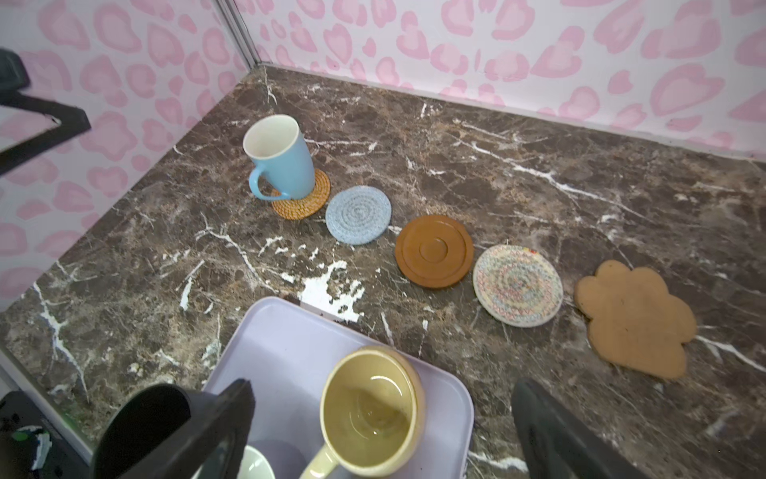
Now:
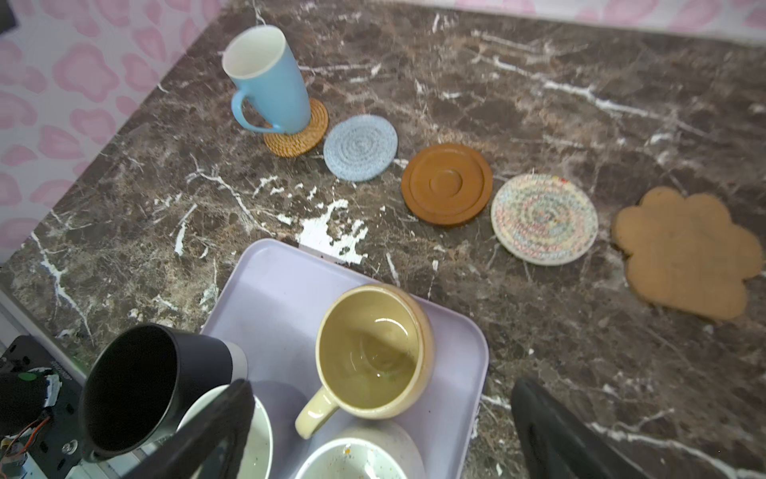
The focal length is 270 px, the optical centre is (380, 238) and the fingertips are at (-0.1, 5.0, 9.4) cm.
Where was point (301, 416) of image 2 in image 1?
[304, 475]
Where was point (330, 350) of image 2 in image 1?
[333, 410]
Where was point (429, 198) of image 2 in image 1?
[419, 263]
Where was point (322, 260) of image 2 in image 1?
[322, 318]
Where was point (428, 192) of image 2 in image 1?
[418, 257]
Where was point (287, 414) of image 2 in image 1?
[290, 473]
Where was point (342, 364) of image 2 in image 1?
[342, 423]
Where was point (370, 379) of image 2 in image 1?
[367, 436]
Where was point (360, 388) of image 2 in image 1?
[358, 446]
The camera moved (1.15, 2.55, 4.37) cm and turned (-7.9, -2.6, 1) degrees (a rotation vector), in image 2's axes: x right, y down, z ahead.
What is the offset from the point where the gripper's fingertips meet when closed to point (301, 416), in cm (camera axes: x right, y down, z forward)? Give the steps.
In image 1: (304, 475)
Lens distortion: small
With the camera's turn undone = (304, 475) rotated by (7.9, 2.6, -1) degrees = (327, 415)
Shift in x = 327 - 301 = 26 px
Pixels from centre = 327 - 380 = -53 px
Depth = (focal length · move right - pixels from centre · move ahead) / shift = (270 · 1.15 - (-53) · 4.37) / 26 = (310.5 - (-231.61)) / 26 = 542.11 / 26 = 20.9 cm
Right of the camera ≈ -6.1 cm
Down from the camera ≈ 12.9 cm
From the fingertips = (right, down, depth) - fingertips = (-6.1, 12.9, 20.9) - (-0.1, 5.0, 9.4) = (-6.0, 7.9, 11.5) cm
If I closed now, would that point be between the fingertips? no
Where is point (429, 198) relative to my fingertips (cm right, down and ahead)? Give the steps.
In image 1: (419, 263)
Lens distortion: small, but non-square pixels can throw off triangulation
Depth by eye ≈ 33.0 cm
Right of the camera ≈ 6.0 cm
Down from the camera ≈ -4.6 cm
From the fingertips = (right, down, depth) - fingertips = (6.0, -4.6, 33.0) - (-0.1, 5.0, 9.4) = (6.1, -9.6, 23.6) cm
If I closed now, would that point be between the fingertips? no
